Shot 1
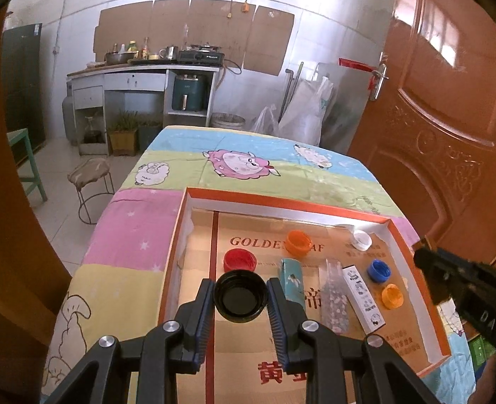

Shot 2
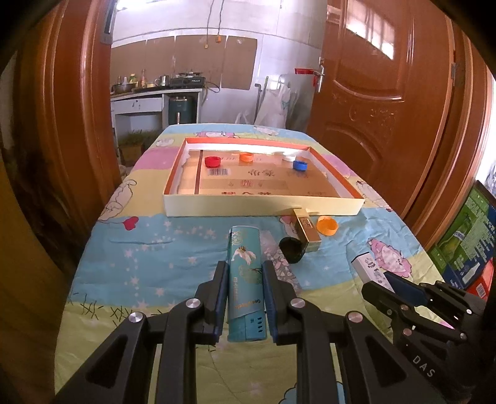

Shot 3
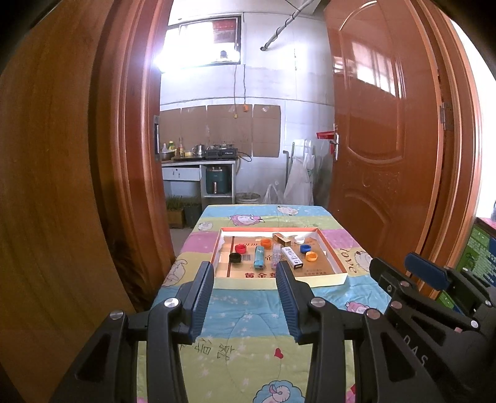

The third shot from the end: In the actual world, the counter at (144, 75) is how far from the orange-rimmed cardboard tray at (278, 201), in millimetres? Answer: About 1476 millimetres.
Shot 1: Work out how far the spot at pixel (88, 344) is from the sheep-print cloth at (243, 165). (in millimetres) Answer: They're about 340 millimetres apart.
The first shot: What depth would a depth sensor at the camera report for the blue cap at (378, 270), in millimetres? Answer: 224 millimetres or so.
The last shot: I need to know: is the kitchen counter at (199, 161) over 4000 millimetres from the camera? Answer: no
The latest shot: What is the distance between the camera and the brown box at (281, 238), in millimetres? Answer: I'd say 534 millimetres.
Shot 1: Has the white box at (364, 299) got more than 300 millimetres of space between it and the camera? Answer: no
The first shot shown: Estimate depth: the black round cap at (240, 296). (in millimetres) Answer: Depth: 112 millimetres.
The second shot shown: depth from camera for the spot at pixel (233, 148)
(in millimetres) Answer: It's about 409 millimetres away.
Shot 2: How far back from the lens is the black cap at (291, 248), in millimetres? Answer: 203 millimetres from the camera.
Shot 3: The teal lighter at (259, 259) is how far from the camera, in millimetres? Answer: Close to 445 millimetres.
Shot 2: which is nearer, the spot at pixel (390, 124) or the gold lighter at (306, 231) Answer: The closer one is the gold lighter at (306, 231).
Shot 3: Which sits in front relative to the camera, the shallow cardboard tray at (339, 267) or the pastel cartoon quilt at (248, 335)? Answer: That would be the pastel cartoon quilt.
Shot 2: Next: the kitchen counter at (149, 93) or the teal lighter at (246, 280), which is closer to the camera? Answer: Going with the teal lighter.
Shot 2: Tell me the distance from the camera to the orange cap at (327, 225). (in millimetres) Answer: The depth is 242 millimetres.
